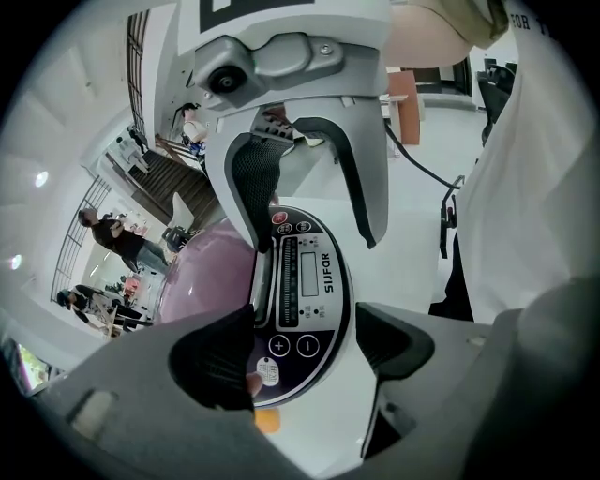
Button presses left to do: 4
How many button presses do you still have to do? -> I still have 4 button presses to do.
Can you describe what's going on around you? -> My gripper is open over a rounded appliance with a dark panel of buttons and a small display, resting on a white surface. Someone in pale clothing is close by on the right, and several other people are in the bright room on the left, near some stairs and railings.
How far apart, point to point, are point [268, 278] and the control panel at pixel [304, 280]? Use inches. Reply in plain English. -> Around 1.2 inches.
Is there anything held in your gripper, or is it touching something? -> Can't tell for sure; it's around the appliance.
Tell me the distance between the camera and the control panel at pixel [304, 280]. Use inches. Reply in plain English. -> Its depth is about 4.4 inches.
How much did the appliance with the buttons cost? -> Can't tell from the photo.
